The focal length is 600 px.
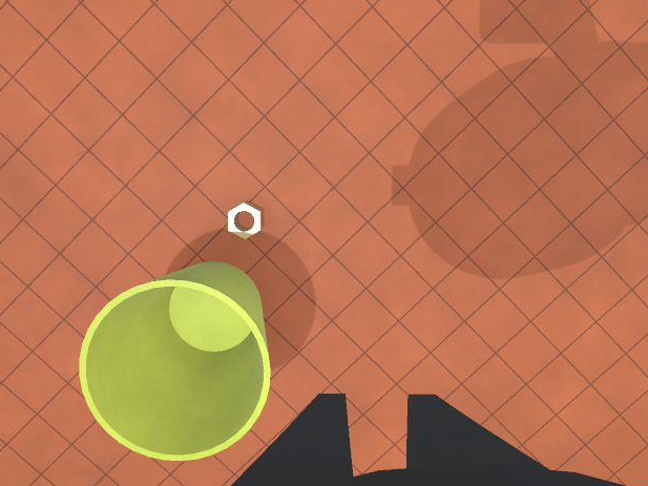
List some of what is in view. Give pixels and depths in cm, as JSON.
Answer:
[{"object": "cup", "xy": [179, 362], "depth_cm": 35.3}, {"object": "nut", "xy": [239, 230], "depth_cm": 35.9}]

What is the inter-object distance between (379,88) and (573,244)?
6.14 inches

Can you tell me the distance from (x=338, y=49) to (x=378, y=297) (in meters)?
0.154

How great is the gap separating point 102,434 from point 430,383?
217 millimetres

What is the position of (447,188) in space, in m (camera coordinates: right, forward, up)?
(0.076, 0.368, 0.034)

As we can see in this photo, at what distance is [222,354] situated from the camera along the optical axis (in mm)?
373

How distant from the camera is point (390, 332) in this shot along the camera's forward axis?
1.253 ft

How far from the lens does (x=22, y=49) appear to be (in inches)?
13.76

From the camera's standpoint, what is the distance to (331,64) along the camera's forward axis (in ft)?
1.163

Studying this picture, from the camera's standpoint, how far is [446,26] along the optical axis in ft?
1.155

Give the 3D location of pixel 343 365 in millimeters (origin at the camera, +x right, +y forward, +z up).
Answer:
(13, 385, -79)

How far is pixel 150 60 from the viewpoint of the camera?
352mm

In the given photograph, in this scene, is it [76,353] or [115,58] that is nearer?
[115,58]

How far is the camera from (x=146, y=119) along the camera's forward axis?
1.173 feet

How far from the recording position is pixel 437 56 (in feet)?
1.164

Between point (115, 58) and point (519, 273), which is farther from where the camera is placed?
point (519, 273)

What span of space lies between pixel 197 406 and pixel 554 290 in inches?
9.04

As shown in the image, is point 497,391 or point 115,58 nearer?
point 115,58
